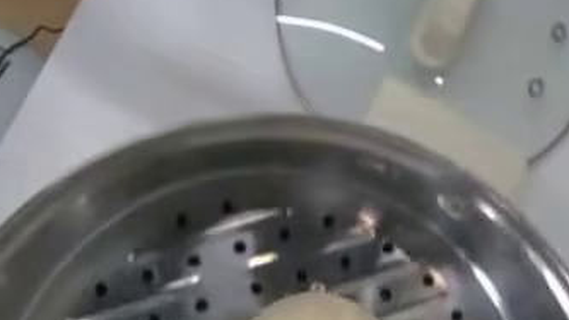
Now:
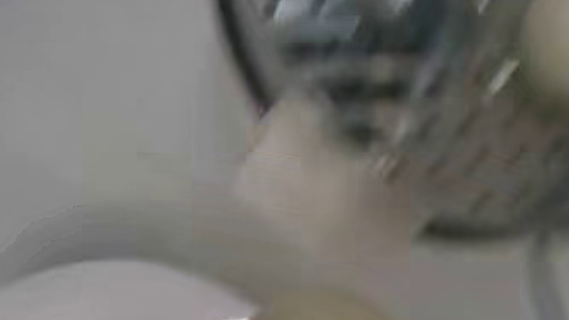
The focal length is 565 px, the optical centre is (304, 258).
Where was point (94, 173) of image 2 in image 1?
out of view
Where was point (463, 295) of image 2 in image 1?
out of view
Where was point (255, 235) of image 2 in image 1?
out of view
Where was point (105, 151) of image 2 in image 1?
out of view
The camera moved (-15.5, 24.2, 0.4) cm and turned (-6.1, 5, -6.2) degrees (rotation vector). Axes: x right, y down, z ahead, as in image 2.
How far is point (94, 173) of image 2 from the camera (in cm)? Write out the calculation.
Match in image 1: out of view, so can't triangulate
Depth ≈ 39.7 cm
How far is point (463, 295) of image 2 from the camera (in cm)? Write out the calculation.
Match in image 1: out of view, so can't triangulate
Depth ≈ 45.3 cm
